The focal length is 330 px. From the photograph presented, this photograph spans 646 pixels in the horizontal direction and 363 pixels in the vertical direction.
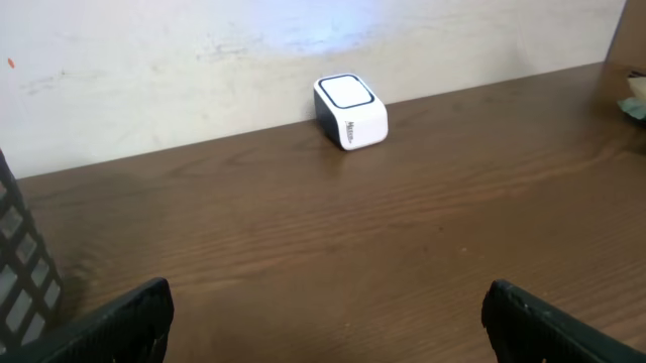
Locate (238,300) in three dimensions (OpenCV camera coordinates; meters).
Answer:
(-0.078, 0.106, 0.292)

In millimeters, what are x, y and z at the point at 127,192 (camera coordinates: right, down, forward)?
(-275, 14, 452)

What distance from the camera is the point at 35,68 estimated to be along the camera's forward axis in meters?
0.45

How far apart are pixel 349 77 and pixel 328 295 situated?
1.273 ft

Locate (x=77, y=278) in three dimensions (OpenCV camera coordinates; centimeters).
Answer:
(-24.7, 9.6, 32.2)

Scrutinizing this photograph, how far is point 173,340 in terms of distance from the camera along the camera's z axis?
0.26 m

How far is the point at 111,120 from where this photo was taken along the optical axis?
0.51 meters

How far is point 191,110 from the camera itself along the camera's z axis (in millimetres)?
548

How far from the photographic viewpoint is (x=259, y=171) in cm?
47.9

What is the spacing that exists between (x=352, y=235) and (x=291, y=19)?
1.254ft

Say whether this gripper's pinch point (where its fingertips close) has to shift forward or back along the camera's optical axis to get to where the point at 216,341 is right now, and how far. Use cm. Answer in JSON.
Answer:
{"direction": "forward", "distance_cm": 16.4}

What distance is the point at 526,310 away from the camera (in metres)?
0.07

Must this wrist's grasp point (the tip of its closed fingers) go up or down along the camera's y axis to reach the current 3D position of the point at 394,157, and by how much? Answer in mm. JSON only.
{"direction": "up", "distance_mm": 71}

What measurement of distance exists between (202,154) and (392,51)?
0.40m

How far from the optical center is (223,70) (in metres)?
0.54

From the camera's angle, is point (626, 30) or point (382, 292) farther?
point (626, 30)

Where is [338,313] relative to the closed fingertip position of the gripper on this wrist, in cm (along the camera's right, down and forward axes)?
(1.2, 7.7, 18.1)

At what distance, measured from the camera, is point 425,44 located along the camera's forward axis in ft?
2.11

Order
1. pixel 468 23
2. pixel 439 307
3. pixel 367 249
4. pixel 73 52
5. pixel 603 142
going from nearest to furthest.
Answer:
1. pixel 439 307
2. pixel 367 249
3. pixel 73 52
4. pixel 603 142
5. pixel 468 23

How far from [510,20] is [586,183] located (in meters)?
0.44

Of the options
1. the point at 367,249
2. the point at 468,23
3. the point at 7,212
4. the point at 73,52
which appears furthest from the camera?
the point at 468,23

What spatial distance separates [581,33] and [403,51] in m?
0.49

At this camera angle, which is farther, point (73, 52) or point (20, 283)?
point (73, 52)

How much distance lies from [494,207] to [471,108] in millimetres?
324

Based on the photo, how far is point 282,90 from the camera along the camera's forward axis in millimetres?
587

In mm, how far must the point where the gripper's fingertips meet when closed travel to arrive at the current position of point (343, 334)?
187
